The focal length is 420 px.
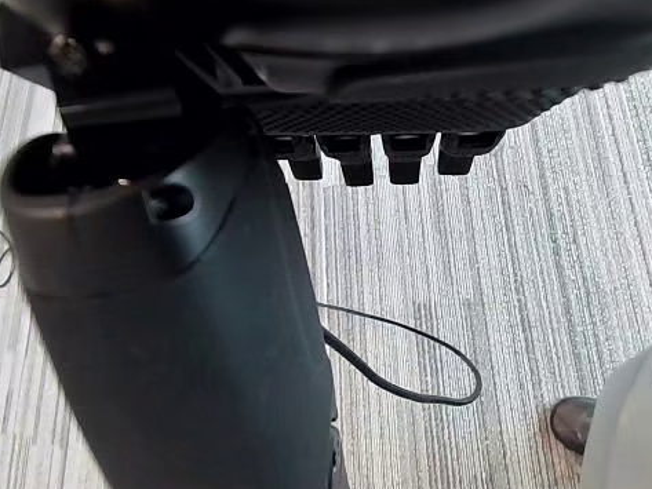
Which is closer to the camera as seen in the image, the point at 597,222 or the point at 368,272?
the point at 597,222

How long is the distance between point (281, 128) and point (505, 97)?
0.04 meters

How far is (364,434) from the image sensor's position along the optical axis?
1.975 feet

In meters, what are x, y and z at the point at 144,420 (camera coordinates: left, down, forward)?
(0.024, 0.024, 0.059)

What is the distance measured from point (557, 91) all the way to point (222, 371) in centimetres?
6.2

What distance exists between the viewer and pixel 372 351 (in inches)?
24.48

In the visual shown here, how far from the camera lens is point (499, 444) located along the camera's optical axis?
20.92 inches

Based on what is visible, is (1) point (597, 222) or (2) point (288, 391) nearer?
(2) point (288, 391)

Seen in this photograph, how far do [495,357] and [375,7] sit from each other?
58.7 cm

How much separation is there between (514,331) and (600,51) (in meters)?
0.57

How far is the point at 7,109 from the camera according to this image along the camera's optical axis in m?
1.11

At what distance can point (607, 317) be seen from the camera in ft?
1.68

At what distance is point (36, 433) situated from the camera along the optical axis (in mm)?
776

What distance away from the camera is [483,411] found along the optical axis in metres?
0.55

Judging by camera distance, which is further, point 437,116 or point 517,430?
point 517,430

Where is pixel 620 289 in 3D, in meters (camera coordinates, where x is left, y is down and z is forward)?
(-0.383, 0.059, 0.511)

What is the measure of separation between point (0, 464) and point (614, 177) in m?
1.13

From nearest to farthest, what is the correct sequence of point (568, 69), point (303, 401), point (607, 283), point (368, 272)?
point (568, 69) < point (303, 401) < point (607, 283) < point (368, 272)

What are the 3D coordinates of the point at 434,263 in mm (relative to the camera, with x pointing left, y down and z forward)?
(-164, 29, 611)

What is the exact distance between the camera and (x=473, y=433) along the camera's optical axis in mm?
546

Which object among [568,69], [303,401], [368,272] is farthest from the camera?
[368,272]

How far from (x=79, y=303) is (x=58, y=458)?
905 millimetres

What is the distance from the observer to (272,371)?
6.4 cm
